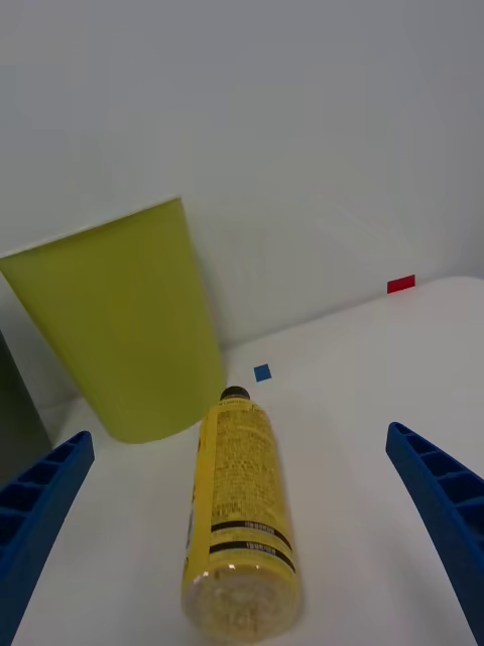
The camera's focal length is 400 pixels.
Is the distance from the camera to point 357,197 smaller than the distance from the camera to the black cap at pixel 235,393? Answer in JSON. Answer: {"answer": false}
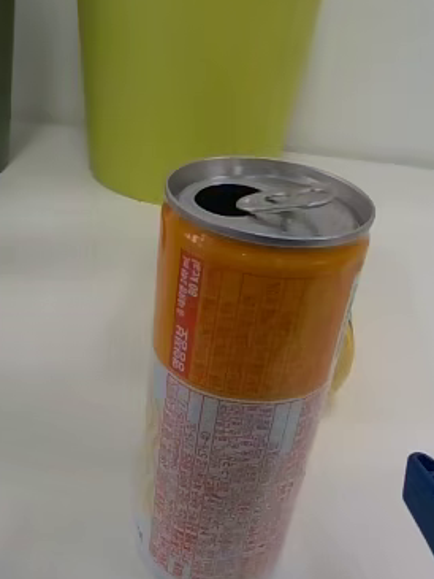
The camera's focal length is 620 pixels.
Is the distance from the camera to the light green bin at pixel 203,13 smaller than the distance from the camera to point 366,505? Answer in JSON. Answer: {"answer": false}
